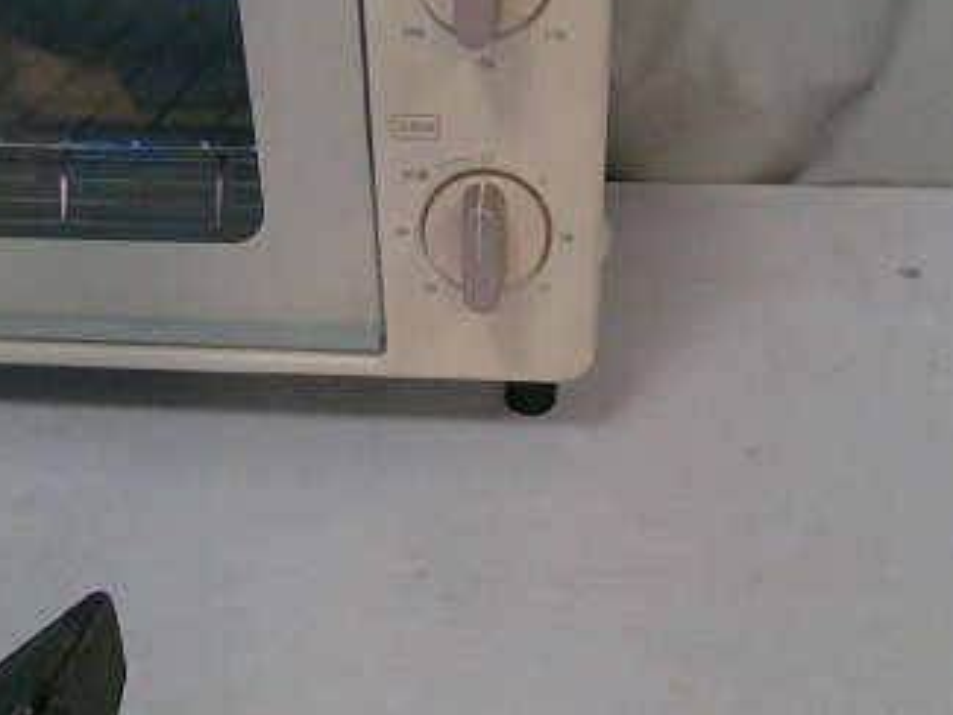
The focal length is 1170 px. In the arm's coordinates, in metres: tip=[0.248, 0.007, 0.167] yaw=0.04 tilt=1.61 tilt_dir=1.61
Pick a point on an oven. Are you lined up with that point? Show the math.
Oven: at (335, 306)
Where the gripper would land if it went straight down: below the image
Gap right in the image ≈ -0.056 m
Gap up in the image ≈ 0.245 m
Image right, in the arm's axes = (cos(yaw), sin(yaw)) = (cos(0.04), sin(0.04)) = (0.999, 0.040)
Image up, in the arm's axes = (-sin(yaw), cos(yaw)) = (-0.040, 0.999)
Move = gap right * image right + gap up * image up = -0.056 * (0.999, 0.040) + 0.245 * (-0.040, 0.999) = (-0.066, 0.243) m
New position = tip + move = (0.248, 0.007) + (-0.066, 0.243) = (0.182, 0.250) m
Distance to move = sqrt((-0.066)^2 + 0.243^2) = 0.252 m
Lined up (within 0.02 m)? 0.252 >= 0.02, so no
